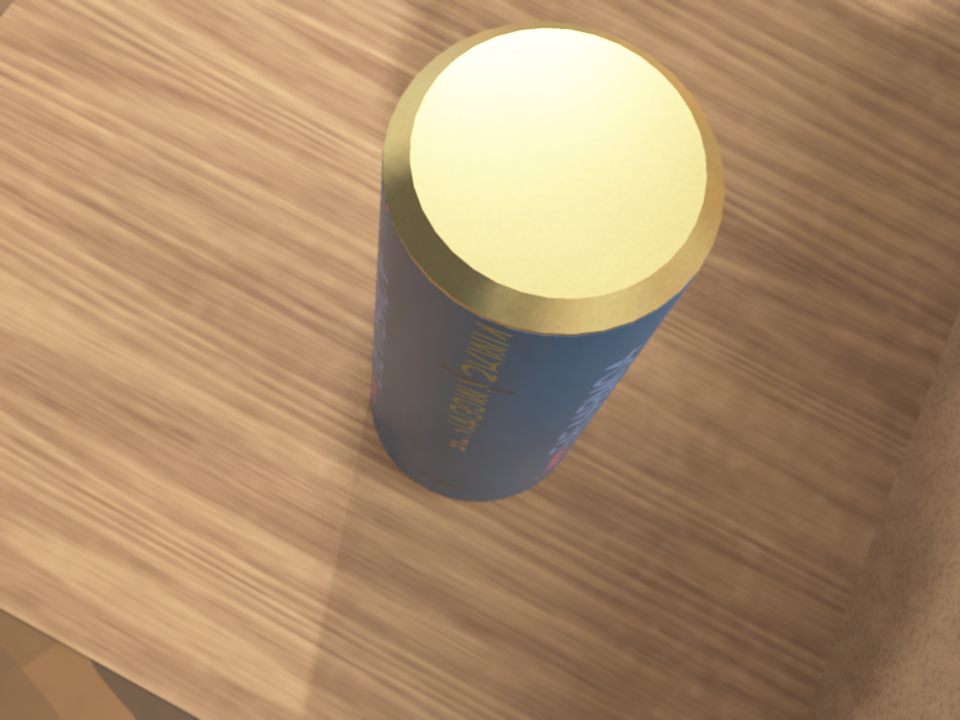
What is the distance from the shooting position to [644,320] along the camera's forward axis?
180 mm

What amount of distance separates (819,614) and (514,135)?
0.173 m

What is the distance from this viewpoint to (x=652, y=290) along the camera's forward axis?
17.6 centimetres

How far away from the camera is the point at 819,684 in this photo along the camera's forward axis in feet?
0.956

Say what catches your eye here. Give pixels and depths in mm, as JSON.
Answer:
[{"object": "can", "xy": [529, 247], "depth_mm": 174}]

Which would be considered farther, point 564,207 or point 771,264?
point 771,264

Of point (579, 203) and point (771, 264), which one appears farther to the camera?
point (771, 264)

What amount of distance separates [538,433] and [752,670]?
0.336 feet

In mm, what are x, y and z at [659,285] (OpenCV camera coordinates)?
(26, -11, 176)

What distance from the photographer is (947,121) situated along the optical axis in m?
0.347

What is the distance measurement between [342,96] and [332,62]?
1.1 centimetres

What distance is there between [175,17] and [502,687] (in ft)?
0.659

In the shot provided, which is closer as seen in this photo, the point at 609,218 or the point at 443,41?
the point at 609,218

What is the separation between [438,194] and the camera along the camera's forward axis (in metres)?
0.175

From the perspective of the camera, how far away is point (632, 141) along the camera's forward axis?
7.13 inches

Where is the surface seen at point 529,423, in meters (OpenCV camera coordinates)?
(0.009, 0.012, 0.223)

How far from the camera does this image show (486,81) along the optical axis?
182 millimetres

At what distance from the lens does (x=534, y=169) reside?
0.584ft
